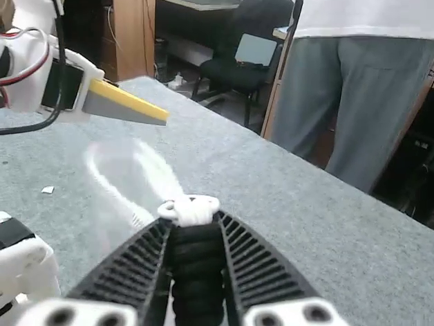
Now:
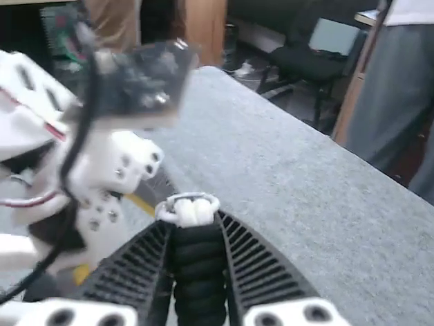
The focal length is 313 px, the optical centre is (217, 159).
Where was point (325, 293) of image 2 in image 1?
hidden
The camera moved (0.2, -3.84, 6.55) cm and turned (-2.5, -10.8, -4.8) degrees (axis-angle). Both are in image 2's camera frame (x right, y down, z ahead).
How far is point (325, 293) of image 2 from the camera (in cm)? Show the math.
Same point in image 1: hidden, so can't triangulate
Depth ≈ 37.8 cm
